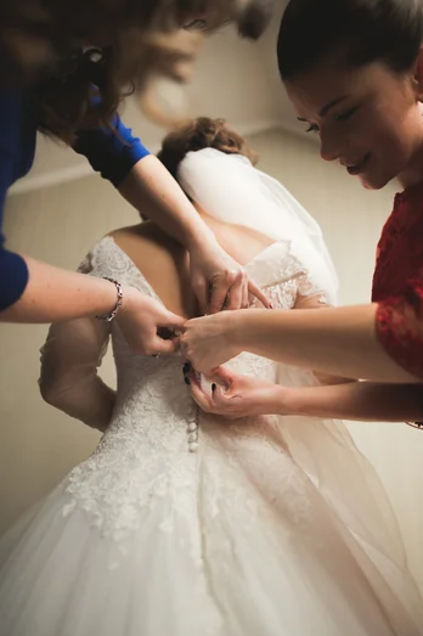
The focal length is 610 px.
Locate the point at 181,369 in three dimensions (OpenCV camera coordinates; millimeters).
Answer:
(-46, 79, 945)

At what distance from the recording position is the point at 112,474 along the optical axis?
0.83 m

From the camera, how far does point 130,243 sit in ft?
3.35

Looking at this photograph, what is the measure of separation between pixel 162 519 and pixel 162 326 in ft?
0.87

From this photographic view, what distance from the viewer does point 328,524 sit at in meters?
0.83

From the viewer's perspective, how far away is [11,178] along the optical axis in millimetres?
573

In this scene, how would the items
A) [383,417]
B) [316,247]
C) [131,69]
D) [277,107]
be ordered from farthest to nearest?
[277,107]
[316,247]
[383,417]
[131,69]

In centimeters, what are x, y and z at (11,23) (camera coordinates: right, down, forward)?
(-17, -24, 50)

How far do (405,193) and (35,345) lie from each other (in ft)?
3.92

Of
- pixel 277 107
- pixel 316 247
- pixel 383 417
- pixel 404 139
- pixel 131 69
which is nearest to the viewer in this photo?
pixel 131 69

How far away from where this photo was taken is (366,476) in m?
0.99

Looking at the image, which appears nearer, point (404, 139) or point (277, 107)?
point (404, 139)

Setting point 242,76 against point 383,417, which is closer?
point 383,417

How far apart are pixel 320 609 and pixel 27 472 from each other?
42.3 inches

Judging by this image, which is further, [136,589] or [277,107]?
[277,107]

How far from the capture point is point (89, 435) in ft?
5.39

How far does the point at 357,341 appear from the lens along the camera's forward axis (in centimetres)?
62

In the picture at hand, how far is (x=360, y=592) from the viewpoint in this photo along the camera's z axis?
0.78 metres

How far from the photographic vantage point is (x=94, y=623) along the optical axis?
678 millimetres

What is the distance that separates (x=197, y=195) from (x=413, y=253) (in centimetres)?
49

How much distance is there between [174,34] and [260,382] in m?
0.52

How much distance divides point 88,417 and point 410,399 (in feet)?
2.11

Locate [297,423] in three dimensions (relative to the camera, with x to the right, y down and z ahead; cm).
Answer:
(14, 17, 99)
